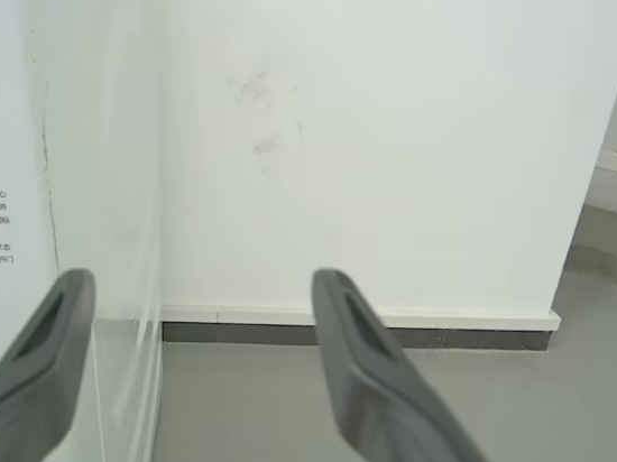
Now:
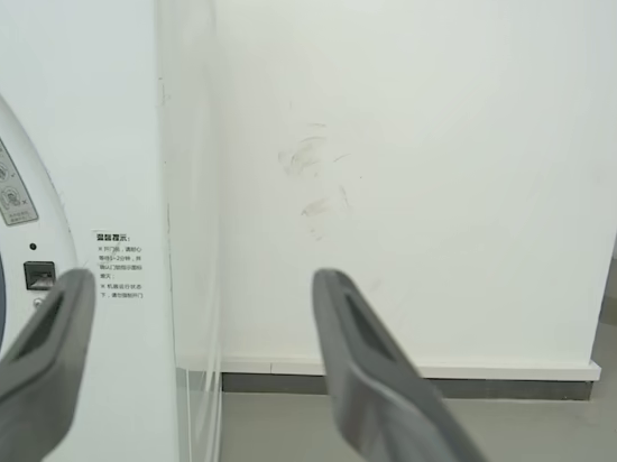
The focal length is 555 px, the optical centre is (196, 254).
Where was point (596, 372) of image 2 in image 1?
[555, 322]
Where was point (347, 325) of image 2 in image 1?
on the gripper
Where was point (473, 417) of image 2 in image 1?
[429, 368]
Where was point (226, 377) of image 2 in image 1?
[169, 327]
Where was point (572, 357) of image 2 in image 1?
[532, 307]
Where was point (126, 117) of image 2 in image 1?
out of view
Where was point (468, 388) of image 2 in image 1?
[421, 338]
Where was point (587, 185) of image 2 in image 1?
[565, 123]
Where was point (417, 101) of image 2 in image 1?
[388, 20]
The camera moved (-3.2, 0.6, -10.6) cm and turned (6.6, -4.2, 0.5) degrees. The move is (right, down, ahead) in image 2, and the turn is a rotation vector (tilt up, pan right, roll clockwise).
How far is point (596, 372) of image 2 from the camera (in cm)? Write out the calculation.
Match in image 1: (555, 322)
Lens distortion: too large to triangulate
Depth by eye ≈ 100.5 cm
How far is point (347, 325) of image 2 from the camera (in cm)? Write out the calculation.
Match in image 1: it moves with the camera, so can't triangulate
Depth by eye ≈ 9.7 cm
